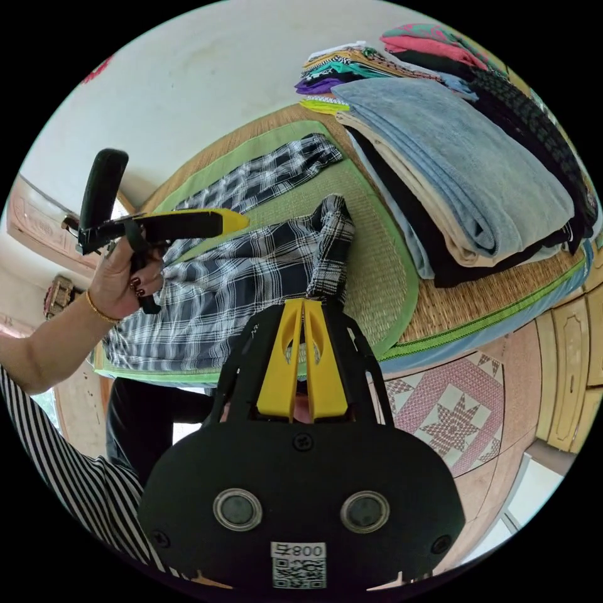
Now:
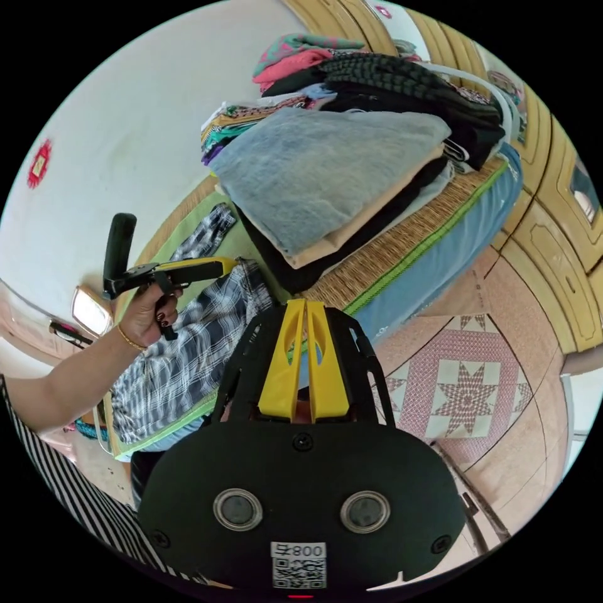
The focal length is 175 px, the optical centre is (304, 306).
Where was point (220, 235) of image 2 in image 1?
[317, 167]
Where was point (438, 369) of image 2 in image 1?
[444, 391]
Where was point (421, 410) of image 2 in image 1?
[413, 421]
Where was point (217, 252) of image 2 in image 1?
[305, 184]
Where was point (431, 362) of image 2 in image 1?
[441, 382]
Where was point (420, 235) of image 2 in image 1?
[531, 286]
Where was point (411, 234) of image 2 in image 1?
[526, 281]
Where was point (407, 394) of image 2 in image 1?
[409, 401]
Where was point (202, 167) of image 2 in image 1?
[293, 93]
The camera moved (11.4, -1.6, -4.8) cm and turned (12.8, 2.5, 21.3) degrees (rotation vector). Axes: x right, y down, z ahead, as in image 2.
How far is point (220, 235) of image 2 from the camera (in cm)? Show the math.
Same point in image 1: (317, 167)
Lens distortion: too large to triangulate
Depth by eye: about 32.4 cm
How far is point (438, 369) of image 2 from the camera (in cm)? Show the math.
Same point in image 1: (444, 391)
Lens distortion: too large to triangulate
Depth by eye: about 47.4 cm
